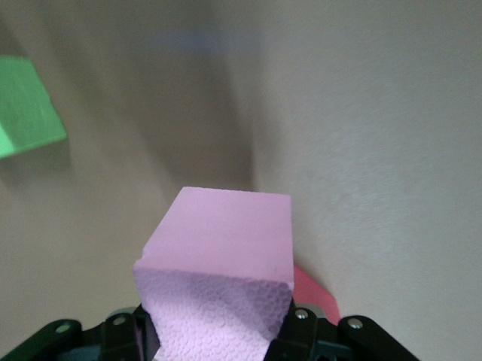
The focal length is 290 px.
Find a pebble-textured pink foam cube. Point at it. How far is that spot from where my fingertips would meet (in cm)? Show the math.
Where the fingertips would meet: pixel (223, 287), depth ≈ 16.4 cm
Pebble-textured pink foam cube: pixel (213, 272), depth ≈ 10.8 cm
Forward = object depth − fingertip depth = 10.8 − 16.4 = -5.6 cm
Right of the fingertips ≈ 0.0 cm
Down from the fingertips ≈ -2.6 cm
Total distance = √(forward² + right² + down²) = √((-5.6)² + 0.0² + (-2.6)²) = 6.2 cm
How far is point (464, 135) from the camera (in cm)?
20.3
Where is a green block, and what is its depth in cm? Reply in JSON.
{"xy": [31, 123], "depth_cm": 20.6}
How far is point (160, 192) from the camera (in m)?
0.245
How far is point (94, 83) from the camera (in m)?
0.220
